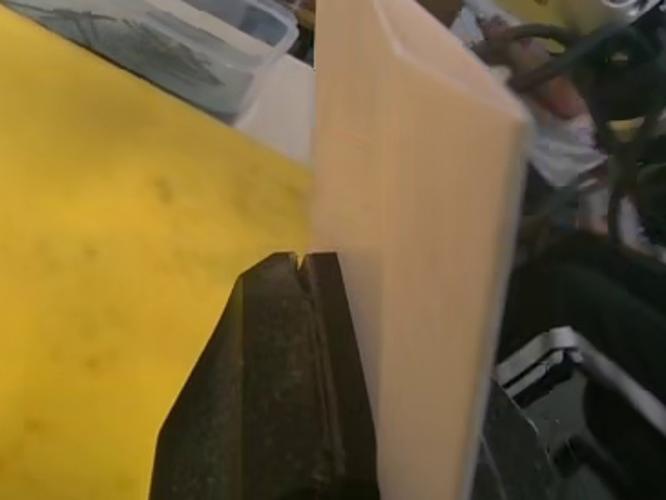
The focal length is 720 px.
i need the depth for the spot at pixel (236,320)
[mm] 73
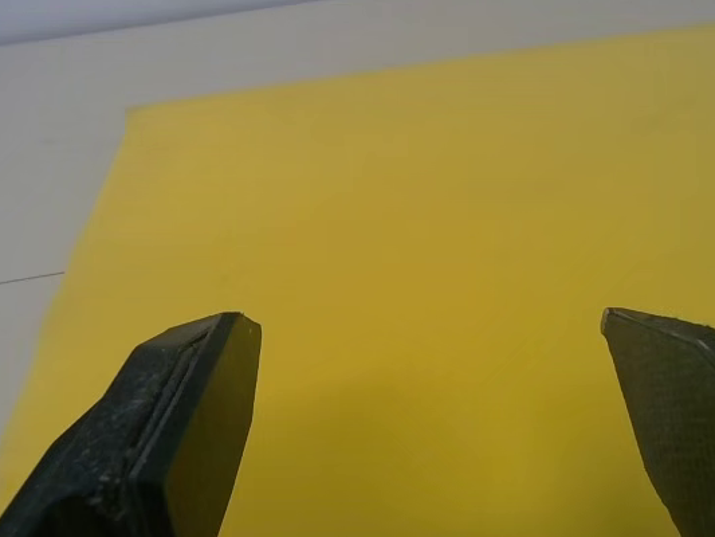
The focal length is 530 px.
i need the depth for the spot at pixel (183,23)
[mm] 504
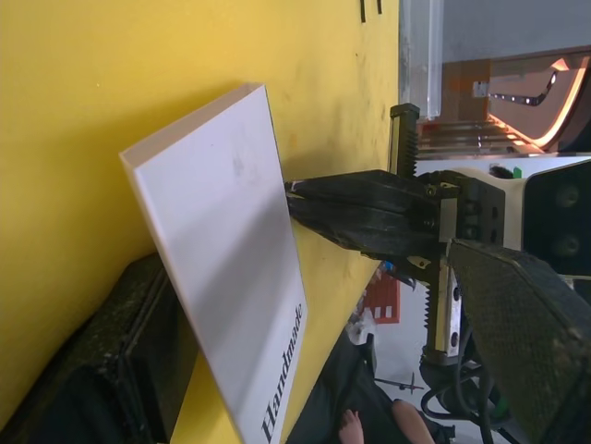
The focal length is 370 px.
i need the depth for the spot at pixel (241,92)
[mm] 88
